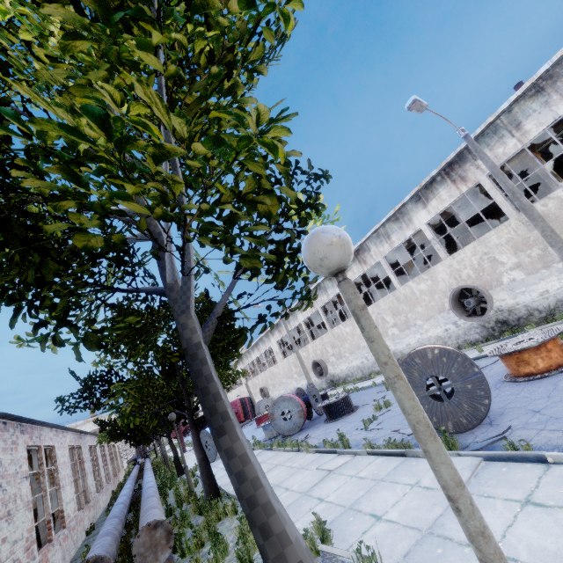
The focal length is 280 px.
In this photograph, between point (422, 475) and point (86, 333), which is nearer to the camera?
point (86, 333)

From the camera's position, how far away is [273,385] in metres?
42.8

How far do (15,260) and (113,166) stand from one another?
255 centimetres

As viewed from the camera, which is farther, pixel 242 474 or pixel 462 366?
pixel 462 366

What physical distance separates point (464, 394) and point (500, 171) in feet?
29.5

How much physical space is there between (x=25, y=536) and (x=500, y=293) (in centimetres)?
2167

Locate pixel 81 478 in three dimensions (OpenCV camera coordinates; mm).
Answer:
(-11819, 11612, 16625)

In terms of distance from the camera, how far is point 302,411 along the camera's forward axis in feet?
51.6

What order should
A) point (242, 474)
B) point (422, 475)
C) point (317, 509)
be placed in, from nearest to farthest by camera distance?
point (242, 474)
point (422, 475)
point (317, 509)

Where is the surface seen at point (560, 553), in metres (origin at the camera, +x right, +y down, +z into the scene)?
(2.96, 2.89, 2.99)

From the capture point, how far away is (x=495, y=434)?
230 inches

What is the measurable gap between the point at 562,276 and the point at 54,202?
1860 centimetres

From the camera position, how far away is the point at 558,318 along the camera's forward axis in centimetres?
1359

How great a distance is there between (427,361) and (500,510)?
3.54 metres

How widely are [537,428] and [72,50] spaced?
845cm

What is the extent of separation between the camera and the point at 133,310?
1141 cm

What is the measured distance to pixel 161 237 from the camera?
349 cm

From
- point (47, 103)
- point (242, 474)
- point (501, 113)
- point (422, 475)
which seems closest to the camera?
point (47, 103)

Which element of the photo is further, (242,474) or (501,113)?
(501,113)

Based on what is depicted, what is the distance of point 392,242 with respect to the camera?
2052cm

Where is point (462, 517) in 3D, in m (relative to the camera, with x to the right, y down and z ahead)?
(0.81, 1.06, 1.27)

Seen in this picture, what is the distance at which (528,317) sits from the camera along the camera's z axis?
48.0 ft

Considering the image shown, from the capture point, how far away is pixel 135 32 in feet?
10.9
